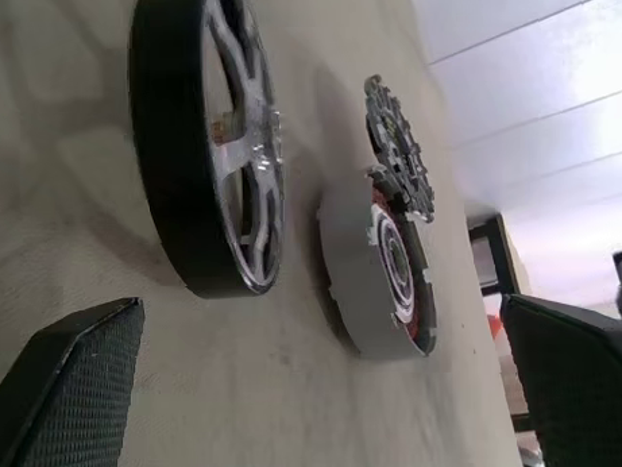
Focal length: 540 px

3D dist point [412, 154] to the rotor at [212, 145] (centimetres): 22.9
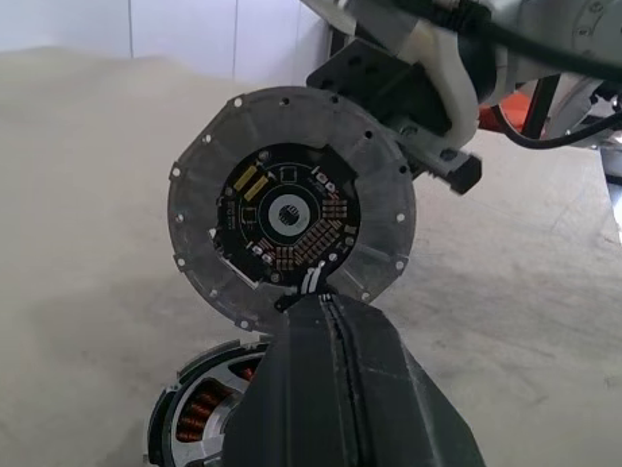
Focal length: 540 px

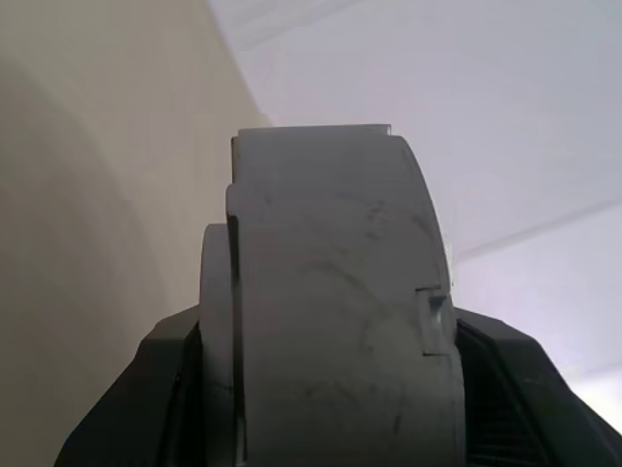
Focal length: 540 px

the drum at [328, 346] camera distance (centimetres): 6.9
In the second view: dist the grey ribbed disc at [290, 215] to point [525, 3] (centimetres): 12.4
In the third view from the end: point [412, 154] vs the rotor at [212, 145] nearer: rotor at [212, 145]
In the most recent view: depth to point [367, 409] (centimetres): 6.5
